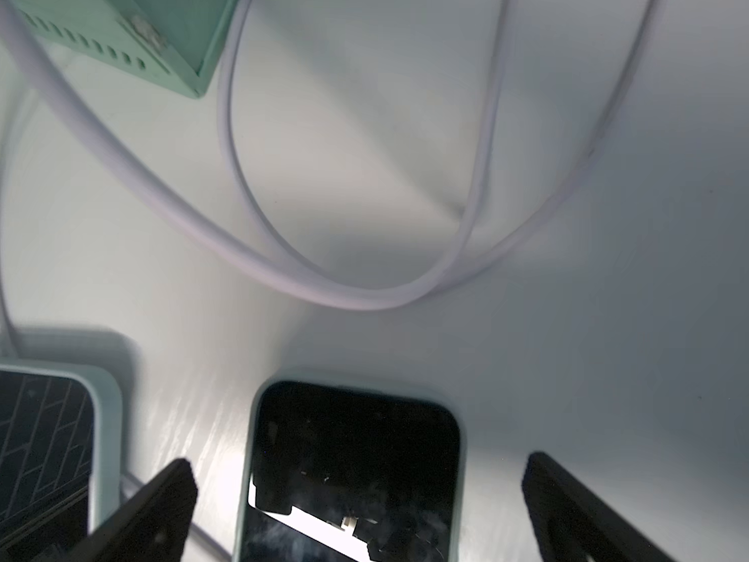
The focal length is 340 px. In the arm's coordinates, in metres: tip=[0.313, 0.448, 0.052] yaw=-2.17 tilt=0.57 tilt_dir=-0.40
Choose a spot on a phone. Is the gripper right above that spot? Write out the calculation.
Phone: at (350, 495)
Where the gripper would land: (361, 433)
Gap right in the picture ≈ -0.003 m
Gap up in the picture ≈ -0.020 m
Picture right, in the arm's axes = (cos(yaw), sin(yaw)) = (cos(-2.17), sin(-2.17)) = (-0.564, -0.826)
Picture up, in the arm's axes = (-sin(yaw), cos(yaw)) = (0.826, -0.564)
Move = gap right * picture right + gap up * picture up = -0.003 * (-0.564, -0.826) + (-0.020) * (0.826, -0.564) = (-0.015, 0.014) m
New position = tip + move = (0.313, 0.448) + (-0.015, 0.014) = (0.298, 0.462) m
Length of the move = sqrt((-0.015)^2 + 0.014^2) = 0.021 m
Lined up (within 0.02 m)? 0.021 >= 0.02, so no
